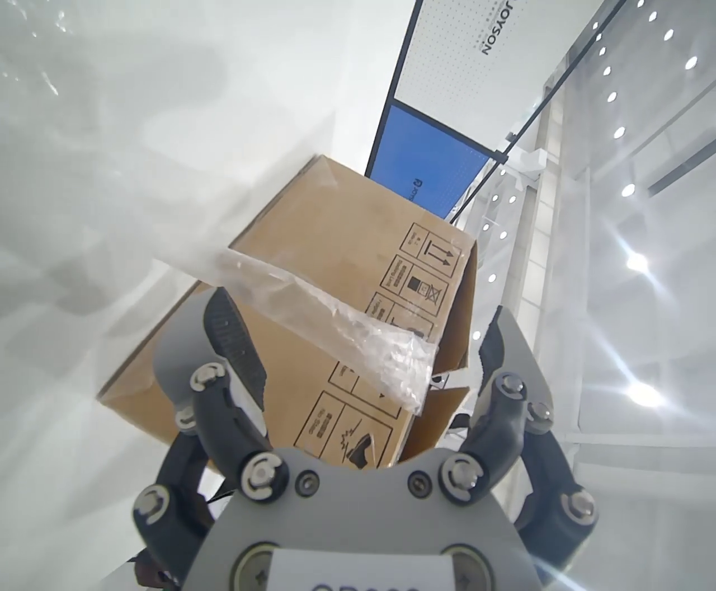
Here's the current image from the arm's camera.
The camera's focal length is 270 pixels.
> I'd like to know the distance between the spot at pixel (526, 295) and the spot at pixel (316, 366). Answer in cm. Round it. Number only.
636
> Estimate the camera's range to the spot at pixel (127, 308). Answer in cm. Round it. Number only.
13
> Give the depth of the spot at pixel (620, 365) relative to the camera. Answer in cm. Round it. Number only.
405
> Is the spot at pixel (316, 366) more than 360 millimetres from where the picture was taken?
no
